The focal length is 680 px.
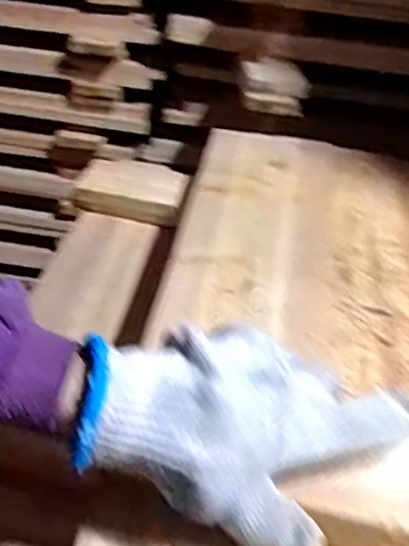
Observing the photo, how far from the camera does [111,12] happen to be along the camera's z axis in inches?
32.01

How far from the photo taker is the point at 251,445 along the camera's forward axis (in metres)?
0.313

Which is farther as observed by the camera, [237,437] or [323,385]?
[323,385]

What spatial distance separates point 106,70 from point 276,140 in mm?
270

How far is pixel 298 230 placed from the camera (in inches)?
22.67

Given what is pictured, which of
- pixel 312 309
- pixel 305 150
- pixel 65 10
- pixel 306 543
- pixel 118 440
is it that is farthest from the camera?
pixel 65 10

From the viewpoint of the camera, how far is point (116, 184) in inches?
26.65

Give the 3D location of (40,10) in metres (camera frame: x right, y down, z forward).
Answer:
(-0.207, -0.332, 0.814)

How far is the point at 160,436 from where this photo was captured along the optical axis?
0.302m

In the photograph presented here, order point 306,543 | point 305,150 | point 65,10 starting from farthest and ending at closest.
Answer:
point 65,10
point 305,150
point 306,543

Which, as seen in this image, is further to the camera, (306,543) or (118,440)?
(306,543)

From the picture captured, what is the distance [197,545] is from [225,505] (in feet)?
0.189

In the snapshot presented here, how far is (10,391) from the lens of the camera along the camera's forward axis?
0.306m

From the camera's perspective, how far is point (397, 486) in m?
0.353

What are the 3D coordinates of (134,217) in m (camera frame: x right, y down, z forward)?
(-0.070, -0.055, 0.667)

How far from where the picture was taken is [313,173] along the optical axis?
0.653 meters

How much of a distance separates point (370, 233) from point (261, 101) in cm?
20.9

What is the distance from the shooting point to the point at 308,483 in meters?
0.352

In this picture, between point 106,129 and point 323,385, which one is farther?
point 106,129

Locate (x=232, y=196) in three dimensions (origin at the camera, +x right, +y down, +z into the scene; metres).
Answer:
(0.025, -0.070, 0.612)

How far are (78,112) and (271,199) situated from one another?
0.370 metres

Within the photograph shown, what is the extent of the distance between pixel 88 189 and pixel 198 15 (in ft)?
0.891

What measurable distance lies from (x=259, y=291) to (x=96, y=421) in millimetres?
240
